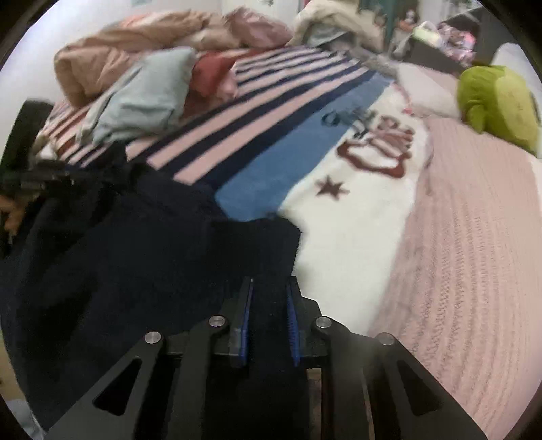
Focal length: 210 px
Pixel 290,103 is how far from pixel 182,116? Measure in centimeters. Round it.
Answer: It comes to 20 cm.
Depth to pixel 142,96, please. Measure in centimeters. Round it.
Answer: Its depth is about 24 cm.
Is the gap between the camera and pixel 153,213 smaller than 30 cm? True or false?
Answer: True.
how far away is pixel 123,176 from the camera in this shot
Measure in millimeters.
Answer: The depth is 202 mm.
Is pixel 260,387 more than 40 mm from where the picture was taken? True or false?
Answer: True.
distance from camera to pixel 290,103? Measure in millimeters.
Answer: The depth is 338 mm.
